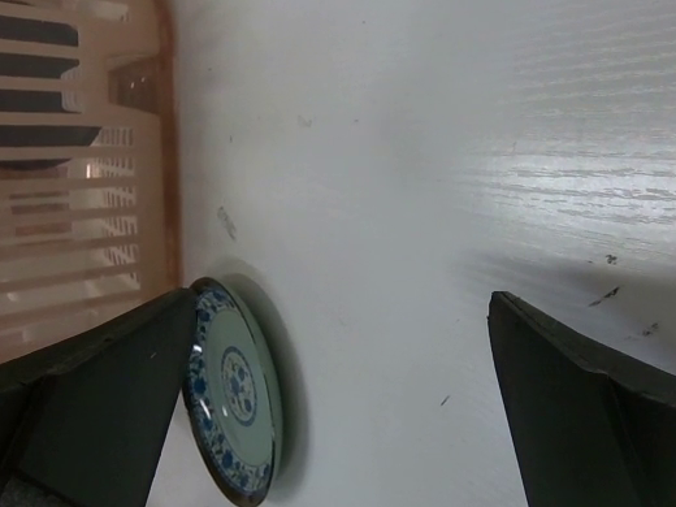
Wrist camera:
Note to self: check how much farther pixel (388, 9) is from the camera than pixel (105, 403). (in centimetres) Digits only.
9.9

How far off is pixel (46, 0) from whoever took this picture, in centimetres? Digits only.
32.7

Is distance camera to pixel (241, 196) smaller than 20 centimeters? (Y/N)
N

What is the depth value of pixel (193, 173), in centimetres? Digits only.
38.8

